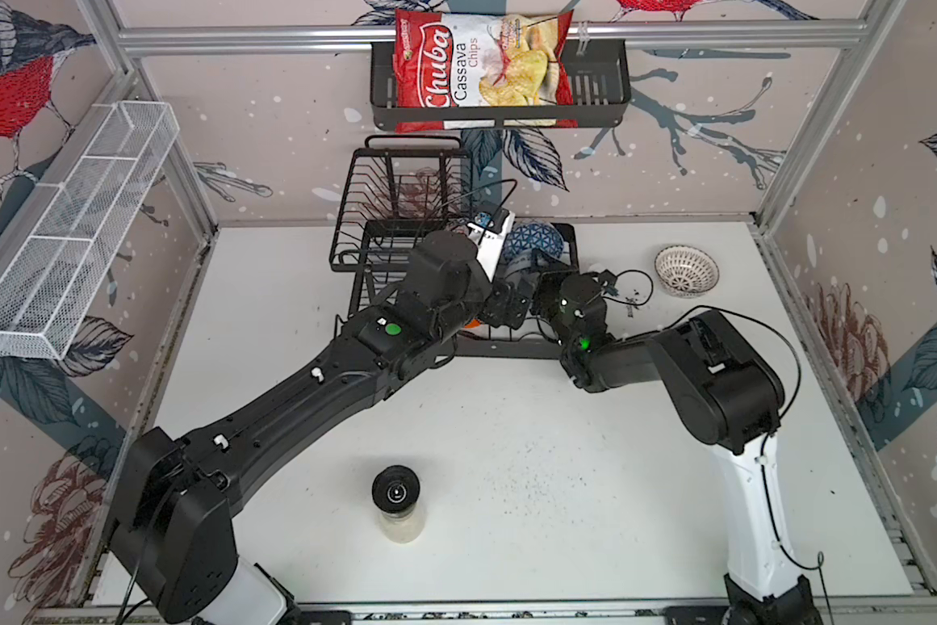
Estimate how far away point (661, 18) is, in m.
0.973
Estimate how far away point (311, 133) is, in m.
1.137
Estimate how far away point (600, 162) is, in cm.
119.7
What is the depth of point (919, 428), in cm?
86.9
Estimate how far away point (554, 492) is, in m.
0.876
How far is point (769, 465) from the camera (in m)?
0.612
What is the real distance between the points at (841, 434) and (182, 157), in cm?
127.4
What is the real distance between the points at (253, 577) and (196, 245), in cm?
87.0
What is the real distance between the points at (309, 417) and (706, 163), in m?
1.004
